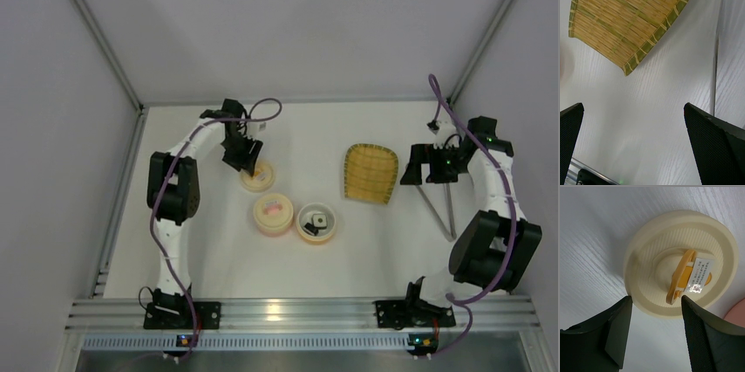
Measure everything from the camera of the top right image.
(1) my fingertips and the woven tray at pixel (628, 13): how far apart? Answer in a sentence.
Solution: The woven tray at pixel (628, 13) sits 16.2 centimeters from the gripper's fingertips.
